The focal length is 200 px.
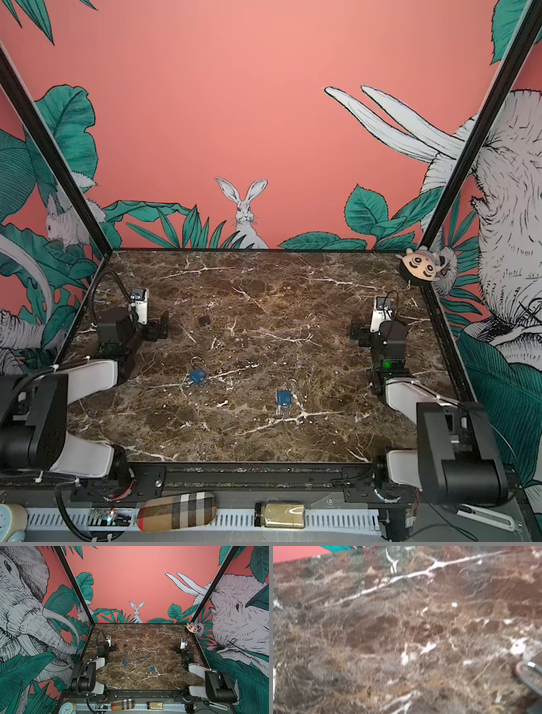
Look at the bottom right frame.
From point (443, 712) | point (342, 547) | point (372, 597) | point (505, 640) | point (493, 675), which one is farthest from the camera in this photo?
point (342, 547)

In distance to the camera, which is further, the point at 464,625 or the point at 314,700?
the point at 464,625

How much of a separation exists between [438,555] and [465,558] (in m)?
0.040

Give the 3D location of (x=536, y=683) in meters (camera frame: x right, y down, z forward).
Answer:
(0.115, 0.047, 0.199)

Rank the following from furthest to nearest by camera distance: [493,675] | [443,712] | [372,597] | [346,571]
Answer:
[346,571], [372,597], [493,675], [443,712]

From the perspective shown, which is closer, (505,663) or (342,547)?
(505,663)

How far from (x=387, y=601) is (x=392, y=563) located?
84 millimetres

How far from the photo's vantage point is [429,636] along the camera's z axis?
234 millimetres

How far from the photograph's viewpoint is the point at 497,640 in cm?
23.1

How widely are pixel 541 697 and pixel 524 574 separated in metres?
0.177

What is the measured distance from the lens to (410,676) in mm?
201

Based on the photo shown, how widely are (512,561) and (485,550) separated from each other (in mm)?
42

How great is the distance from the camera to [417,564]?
1.070 ft

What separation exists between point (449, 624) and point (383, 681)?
0.337 feet

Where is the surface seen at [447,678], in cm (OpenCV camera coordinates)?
(3.7, 4.5, 20.0)

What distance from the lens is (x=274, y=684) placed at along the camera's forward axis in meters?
0.191

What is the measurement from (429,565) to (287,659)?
24.0cm

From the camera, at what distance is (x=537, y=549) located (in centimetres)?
33.7

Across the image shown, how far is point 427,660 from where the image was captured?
213mm

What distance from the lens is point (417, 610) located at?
10.28 inches

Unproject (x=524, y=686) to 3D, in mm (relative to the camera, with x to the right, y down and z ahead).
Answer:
(104, 49, 197)

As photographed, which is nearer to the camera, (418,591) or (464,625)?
(464,625)

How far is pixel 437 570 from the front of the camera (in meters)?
0.313
